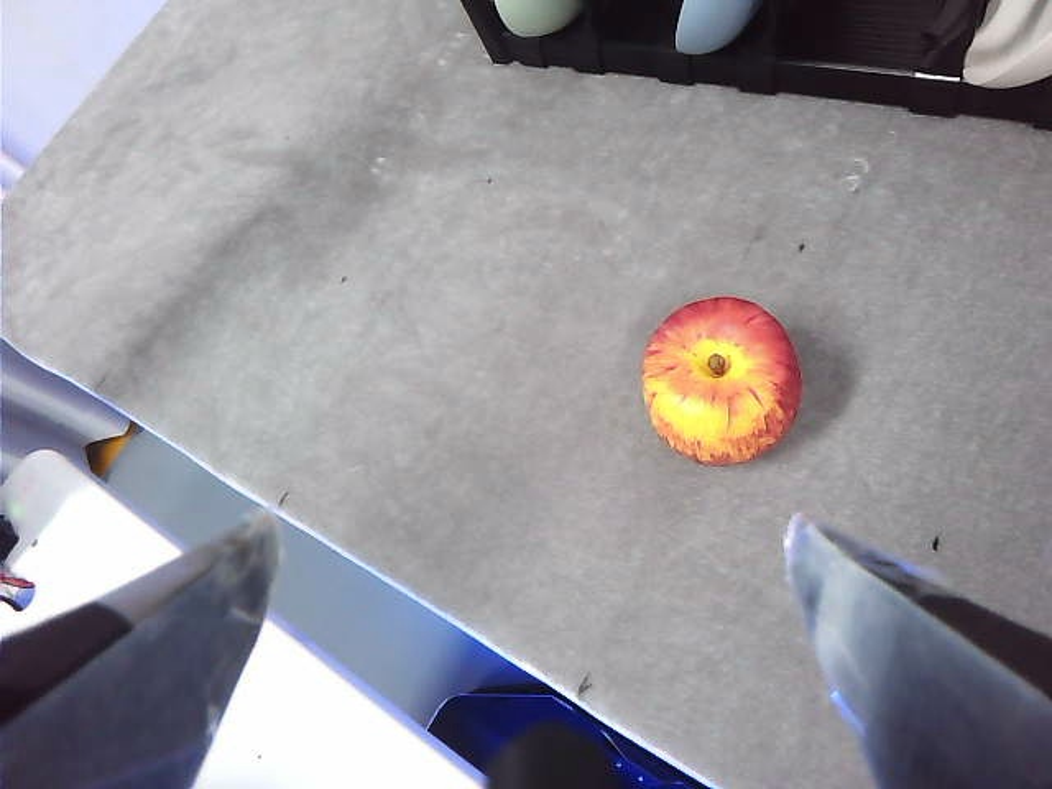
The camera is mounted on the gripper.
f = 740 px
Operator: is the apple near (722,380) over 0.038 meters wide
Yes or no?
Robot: yes
